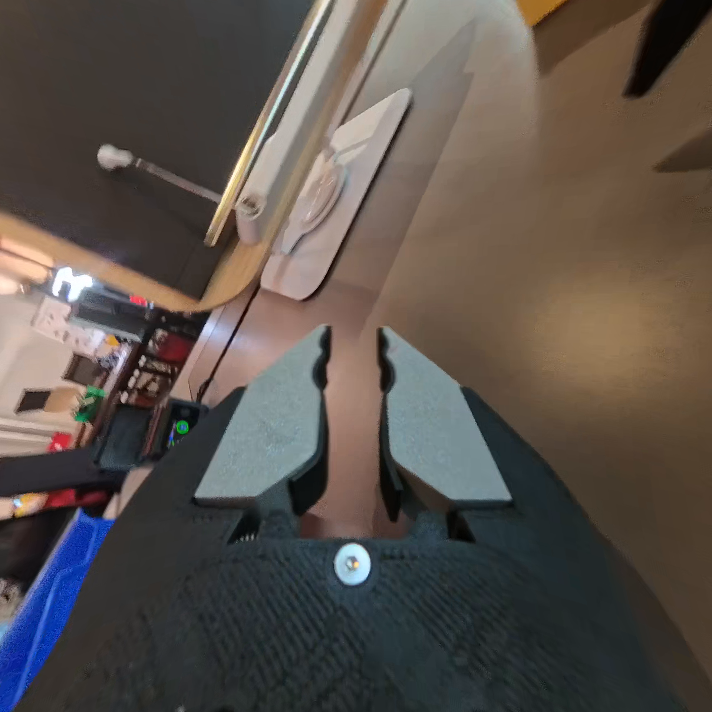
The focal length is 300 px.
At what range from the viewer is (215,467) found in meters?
0.070

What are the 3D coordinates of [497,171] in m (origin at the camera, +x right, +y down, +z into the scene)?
(0.081, -0.106, 0.171)

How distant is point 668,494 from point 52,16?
0.368 m

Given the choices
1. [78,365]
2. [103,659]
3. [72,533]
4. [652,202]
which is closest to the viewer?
[103,659]

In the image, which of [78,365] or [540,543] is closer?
[540,543]

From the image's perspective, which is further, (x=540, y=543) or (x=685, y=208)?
(x=685, y=208)

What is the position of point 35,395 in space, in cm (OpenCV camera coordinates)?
(-347.9, 42.5, 324.6)

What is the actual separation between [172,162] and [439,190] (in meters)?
0.170

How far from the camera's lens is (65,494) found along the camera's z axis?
1823 millimetres

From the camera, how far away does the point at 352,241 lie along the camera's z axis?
267 mm

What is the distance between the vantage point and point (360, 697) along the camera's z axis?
0.038m

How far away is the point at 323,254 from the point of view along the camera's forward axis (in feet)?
0.946

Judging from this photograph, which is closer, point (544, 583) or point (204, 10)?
point (544, 583)

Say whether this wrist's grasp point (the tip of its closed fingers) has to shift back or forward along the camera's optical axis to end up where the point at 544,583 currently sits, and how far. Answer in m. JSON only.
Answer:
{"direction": "back", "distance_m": 0.101}

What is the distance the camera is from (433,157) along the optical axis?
0.220m

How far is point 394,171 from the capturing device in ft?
0.834

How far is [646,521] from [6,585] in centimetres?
349.0

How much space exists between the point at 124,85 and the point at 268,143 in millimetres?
95

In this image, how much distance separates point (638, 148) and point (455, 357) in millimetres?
111

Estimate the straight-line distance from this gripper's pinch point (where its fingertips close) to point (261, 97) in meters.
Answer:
0.164

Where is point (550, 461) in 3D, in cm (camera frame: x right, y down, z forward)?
(7.0, 3.8, 10.7)

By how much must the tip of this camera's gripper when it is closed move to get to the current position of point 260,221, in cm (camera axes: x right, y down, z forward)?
(-5.7, -6.6, 2.8)

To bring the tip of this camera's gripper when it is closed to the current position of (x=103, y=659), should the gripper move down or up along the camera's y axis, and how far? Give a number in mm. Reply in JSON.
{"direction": "down", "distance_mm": 56}

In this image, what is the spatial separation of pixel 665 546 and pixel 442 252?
155 millimetres

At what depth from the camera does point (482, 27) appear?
232 mm

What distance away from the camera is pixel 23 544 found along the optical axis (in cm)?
166.1

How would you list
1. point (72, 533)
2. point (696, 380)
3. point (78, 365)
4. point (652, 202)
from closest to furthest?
1. point (696, 380)
2. point (652, 202)
3. point (72, 533)
4. point (78, 365)
